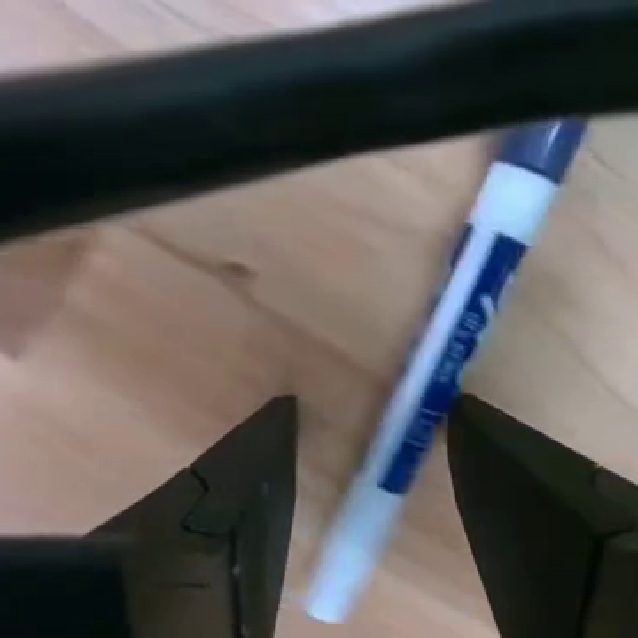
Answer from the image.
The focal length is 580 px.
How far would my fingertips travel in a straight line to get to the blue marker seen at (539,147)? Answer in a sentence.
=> Distance from the claw tips to the blue marker seen at (539,147) is estimated at 2.2 in.
